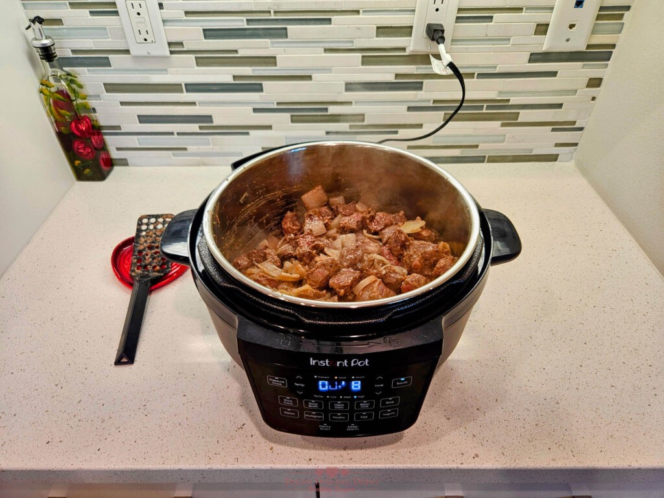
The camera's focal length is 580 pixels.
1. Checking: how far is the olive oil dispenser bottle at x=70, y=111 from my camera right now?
I'd say 87.9cm.
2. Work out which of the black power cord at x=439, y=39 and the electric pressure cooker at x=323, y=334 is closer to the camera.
The electric pressure cooker, I think.
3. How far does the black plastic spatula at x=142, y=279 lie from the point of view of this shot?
I'd estimate 75.4cm.
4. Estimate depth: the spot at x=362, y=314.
Estimated at 54.1cm.
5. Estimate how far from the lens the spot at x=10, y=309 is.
73.6cm or so.
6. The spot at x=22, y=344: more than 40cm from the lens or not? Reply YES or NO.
YES
